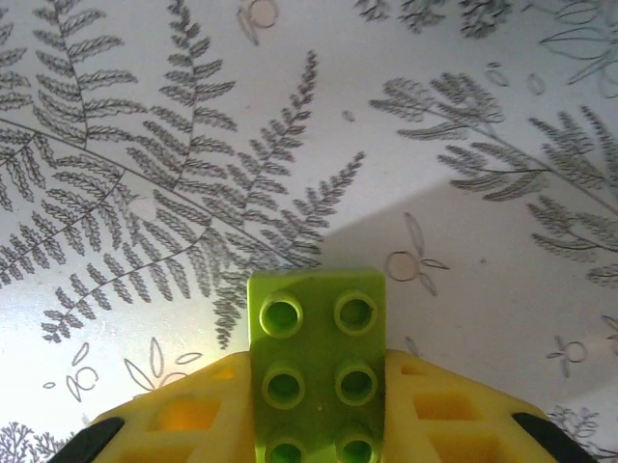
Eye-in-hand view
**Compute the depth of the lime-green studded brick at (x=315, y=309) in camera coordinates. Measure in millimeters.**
85 millimeters

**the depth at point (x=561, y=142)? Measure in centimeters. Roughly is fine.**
10 centimeters

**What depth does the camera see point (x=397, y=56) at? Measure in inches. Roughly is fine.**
4 inches

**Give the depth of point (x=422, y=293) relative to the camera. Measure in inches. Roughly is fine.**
4 inches

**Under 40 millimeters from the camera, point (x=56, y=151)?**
nope

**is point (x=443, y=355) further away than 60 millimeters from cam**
yep

